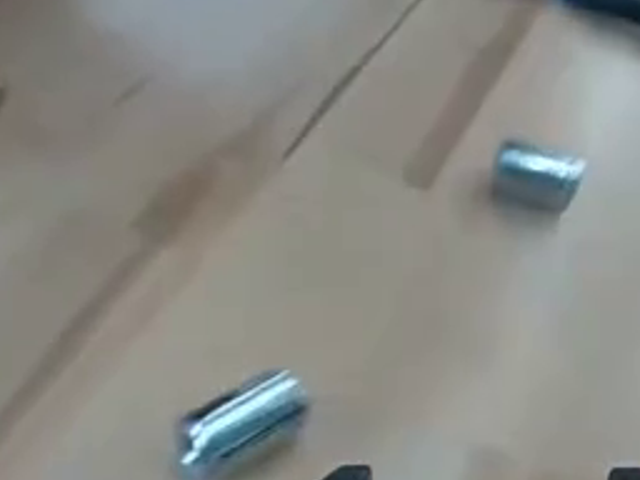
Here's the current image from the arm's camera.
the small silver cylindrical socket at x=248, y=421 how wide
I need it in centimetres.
1.6 cm
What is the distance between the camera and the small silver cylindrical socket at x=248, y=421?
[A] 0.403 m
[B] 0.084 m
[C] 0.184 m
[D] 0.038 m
[C] 0.184 m
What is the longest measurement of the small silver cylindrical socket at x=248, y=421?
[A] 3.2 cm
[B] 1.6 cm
[A] 3.2 cm
